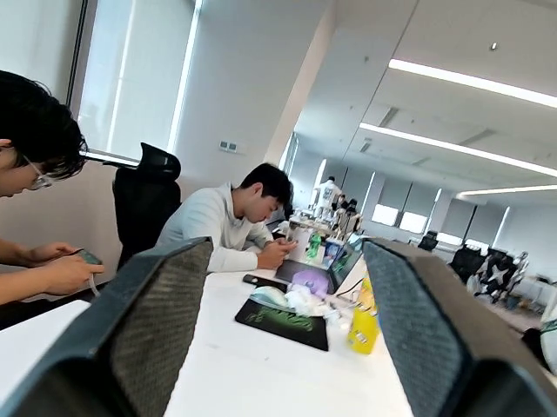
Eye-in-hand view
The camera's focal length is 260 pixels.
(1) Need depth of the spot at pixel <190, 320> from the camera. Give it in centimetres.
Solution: about 8.3 centimeters
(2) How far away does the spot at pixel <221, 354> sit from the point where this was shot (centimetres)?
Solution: about 49.2 centimeters
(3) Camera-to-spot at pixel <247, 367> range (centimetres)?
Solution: about 47.6 centimeters
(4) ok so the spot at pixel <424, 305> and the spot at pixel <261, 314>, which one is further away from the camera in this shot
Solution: the spot at pixel <261, 314>
